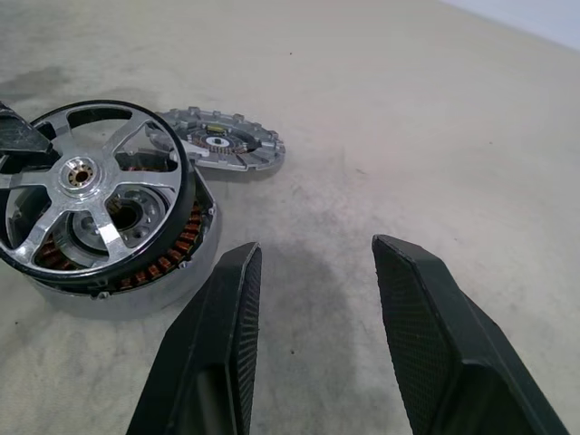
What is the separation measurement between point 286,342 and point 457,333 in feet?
0.40

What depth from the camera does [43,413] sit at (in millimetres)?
140

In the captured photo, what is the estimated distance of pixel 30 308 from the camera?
16.5cm

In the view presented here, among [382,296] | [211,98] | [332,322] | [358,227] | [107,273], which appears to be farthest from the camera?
[211,98]

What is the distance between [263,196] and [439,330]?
0.17m

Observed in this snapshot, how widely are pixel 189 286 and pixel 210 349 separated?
11.8cm

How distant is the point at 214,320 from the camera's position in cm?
6.5

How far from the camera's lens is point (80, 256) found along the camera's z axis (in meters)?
0.15

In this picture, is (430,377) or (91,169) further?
(91,169)

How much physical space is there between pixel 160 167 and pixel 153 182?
2.7 centimetres

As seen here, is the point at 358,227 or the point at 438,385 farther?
the point at 358,227

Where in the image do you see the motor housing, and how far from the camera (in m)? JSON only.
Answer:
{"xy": [137, 282], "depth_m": 0.151}

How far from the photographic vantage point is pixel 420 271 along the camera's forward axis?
7.3cm

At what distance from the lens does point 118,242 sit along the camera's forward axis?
0.447 feet

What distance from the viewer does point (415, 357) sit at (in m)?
0.07

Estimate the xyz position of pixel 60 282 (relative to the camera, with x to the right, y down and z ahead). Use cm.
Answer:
(-8.4, 2.5, 13.3)

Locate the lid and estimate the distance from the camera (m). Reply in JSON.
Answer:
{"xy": [222, 140], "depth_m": 0.240}

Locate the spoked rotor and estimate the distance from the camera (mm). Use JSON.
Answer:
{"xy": [91, 194], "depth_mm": 141}

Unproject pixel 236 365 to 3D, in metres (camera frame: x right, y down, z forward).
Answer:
(-0.008, 0.025, 0.061)

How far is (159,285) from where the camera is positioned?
157 millimetres
